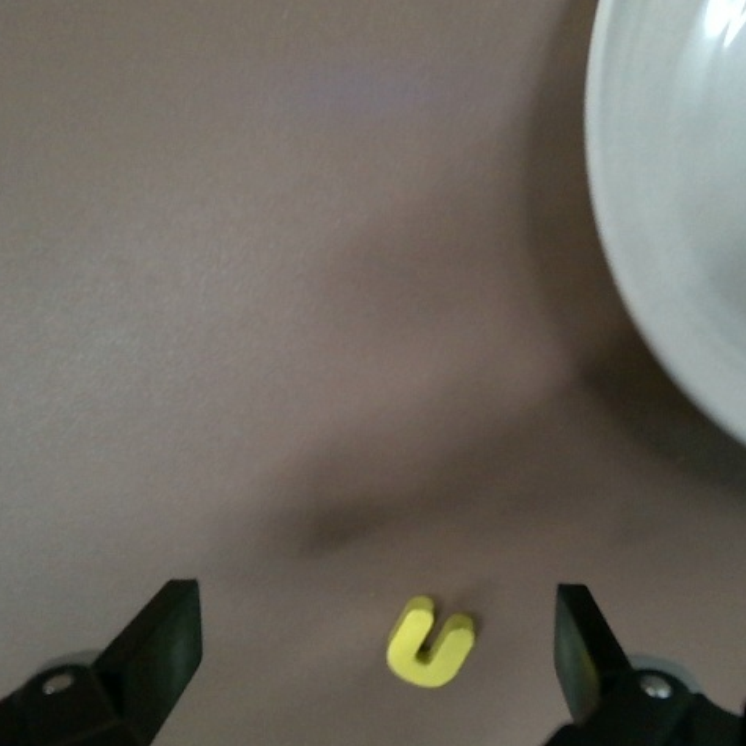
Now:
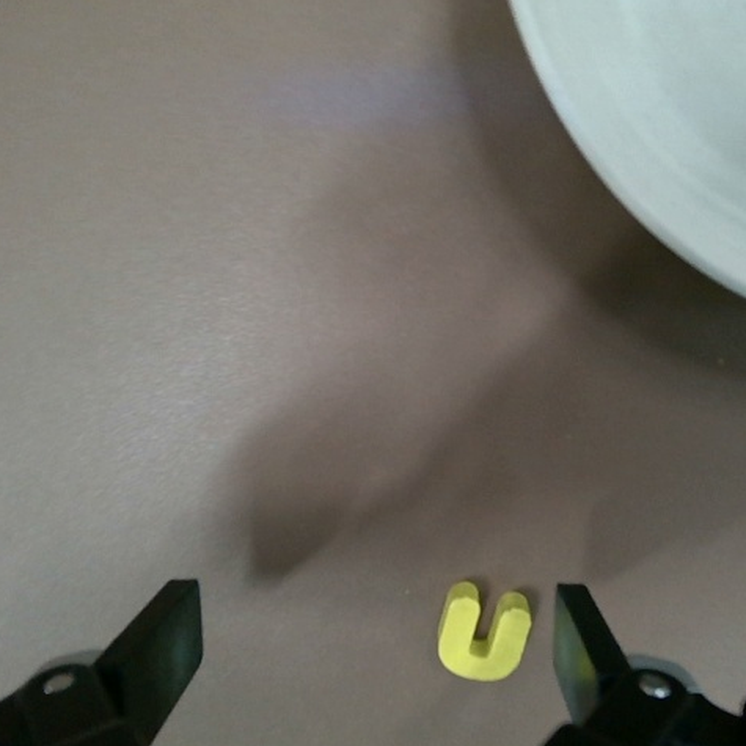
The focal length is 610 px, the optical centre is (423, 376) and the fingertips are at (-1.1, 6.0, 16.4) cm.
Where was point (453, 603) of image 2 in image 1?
[409, 614]
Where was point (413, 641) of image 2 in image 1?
[368, 644]
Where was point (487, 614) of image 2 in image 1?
[435, 629]
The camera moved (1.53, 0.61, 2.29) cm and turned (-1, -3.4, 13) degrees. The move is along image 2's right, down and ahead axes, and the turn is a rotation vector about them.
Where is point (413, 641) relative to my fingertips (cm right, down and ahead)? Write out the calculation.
Same point in image 1: (368, 644)
Lens distortion: small
Without the rotation = (368, 644) rotated by (1, 3.4, -13) degrees = (464, 633)
Parallax in x = 464 - 413 = 51 px
Pixels from centre = 464 - 423 = 41 px
Depth = (focal length · move right - pixels from centre · move ahead) / parallax = (610 · 1.53 - 41 · 2.29) / 51 = (933.3 - 93.89) / 51 = 839.41 / 51 = 16.5 cm
Right of the camera = (x - centre x) · depth / focal length = (413 - 423) · 16.5 / 610 = -0.3 cm
Down from the camera = (y - centre y) · depth / focal length = (641 - 376) · 16.5 / 610 = 7.2 cm
From the fingertips = (right, down, depth) - fingertips = (-0.3, 7.2, 16.5) - (-1.1, 6.0, 16.4) = (0.8, 1.2, 0.1) cm
Is that point where the fingertips would close? maybe
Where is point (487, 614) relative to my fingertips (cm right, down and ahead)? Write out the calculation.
Same point in image 1: (435, 629)
Lens distortion: small
Without the rotation = (435, 629) rotated by (1, 3.4, -13) degrees = (526, 605)
Parallax in x = 526 - 487 = 39 px
Pixels from centre = 526 - 423 = 103 px
Depth = (focal length · move right - pixels from centre · move ahead) / parallax = (610 · 1.53 - 103 · 2.29) / 39 = (933.3 - 235.87) / 39 = 697.43 / 39 = 17.9 cm
Right of the camera = (x - centre x) · depth / focal length = (487 - 423) · 17.9 / 610 = 1.9 cm
Down from the camera = (y - centre y) · depth / focal length = (614 - 376) · 17.9 / 610 = 7.0 cm
From the fingertips = (right, down, depth) - fingertips = (1.9, 7.0, 17.9) - (-1.1, 6.0, 16.4) = (3.0, 1.0, 1.5) cm
Is that point where the fingertips would close? maybe
